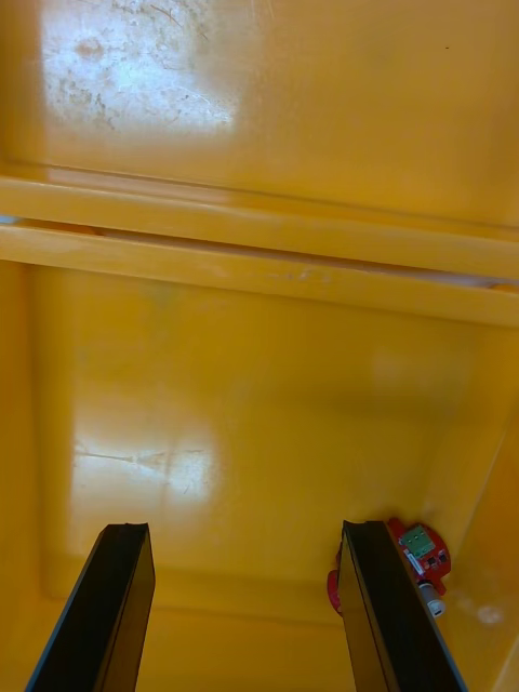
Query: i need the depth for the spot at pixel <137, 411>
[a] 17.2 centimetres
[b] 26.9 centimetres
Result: b
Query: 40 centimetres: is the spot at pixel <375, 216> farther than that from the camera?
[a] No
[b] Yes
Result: a
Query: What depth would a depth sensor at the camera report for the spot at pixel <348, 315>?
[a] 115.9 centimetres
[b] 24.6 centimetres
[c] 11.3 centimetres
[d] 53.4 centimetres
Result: b
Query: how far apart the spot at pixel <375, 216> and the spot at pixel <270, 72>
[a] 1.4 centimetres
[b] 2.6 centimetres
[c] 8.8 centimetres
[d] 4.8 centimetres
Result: c
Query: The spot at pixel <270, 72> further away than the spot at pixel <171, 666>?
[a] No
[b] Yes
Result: a
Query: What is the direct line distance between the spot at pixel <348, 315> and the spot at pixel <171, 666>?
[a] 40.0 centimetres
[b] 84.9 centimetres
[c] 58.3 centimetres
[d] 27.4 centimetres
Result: d
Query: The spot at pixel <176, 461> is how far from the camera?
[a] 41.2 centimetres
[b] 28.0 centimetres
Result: b
